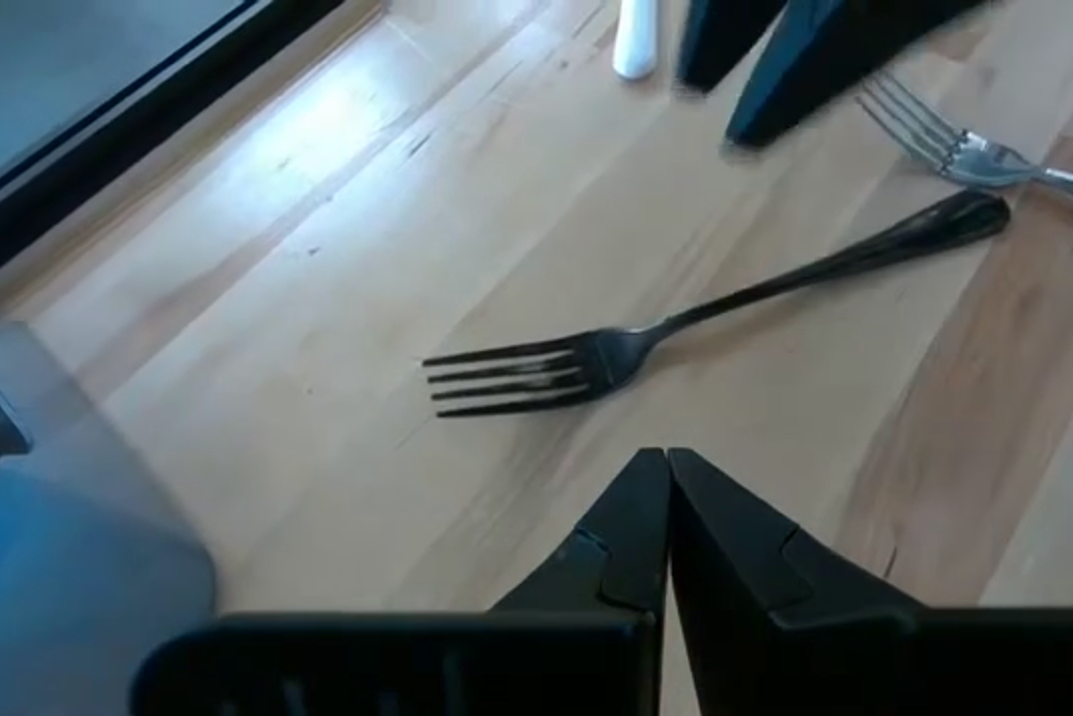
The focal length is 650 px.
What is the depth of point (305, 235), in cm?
25.9
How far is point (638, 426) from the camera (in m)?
0.206
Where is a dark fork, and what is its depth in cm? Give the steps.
Location: (562, 372)
Edges: (443, 400), (1006, 224)
Size in pixels = √((1006 − 443)² + (400 − 224)²) = 590 px
Real size ≈ 20.3 cm
Depth = focal length × real size ÷ size in pixels = 650 × 20.3 ÷ 590 = 22.4 cm
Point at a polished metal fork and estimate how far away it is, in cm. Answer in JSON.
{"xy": [981, 163], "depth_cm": 23.8}
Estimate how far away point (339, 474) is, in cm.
20.9
